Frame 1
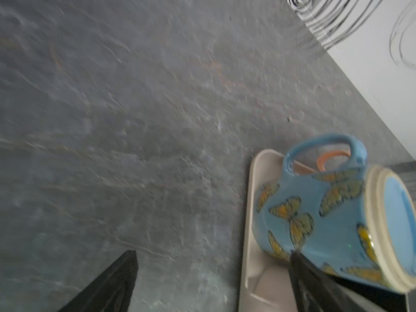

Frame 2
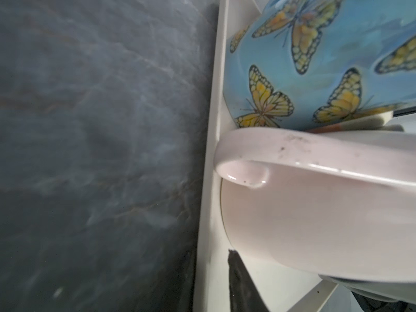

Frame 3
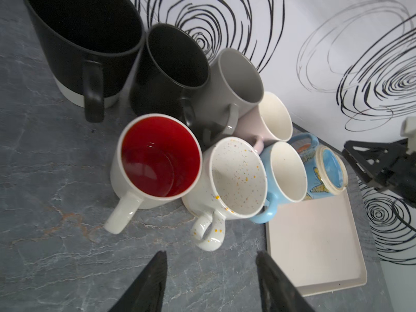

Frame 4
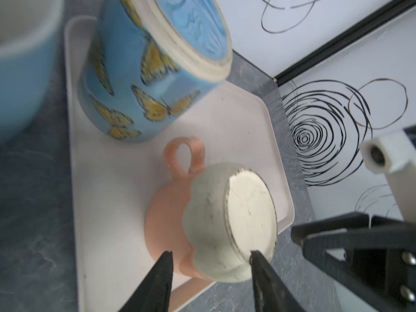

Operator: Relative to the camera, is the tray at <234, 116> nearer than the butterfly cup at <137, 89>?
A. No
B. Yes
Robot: A
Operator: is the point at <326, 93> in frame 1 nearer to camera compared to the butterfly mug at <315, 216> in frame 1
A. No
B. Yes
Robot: A
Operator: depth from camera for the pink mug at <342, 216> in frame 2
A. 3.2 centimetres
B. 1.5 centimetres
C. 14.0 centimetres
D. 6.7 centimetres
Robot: D
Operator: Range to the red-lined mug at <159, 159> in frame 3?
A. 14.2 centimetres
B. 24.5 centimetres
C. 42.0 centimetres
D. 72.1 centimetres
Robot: B
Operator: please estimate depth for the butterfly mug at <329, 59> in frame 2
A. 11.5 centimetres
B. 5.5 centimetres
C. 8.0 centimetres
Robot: C
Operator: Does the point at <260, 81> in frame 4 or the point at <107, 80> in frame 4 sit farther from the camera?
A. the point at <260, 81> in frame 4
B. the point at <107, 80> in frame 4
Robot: A
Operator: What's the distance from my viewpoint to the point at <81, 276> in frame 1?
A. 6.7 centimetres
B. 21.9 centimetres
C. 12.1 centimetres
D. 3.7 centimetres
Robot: C
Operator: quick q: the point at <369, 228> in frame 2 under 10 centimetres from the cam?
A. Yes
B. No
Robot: A
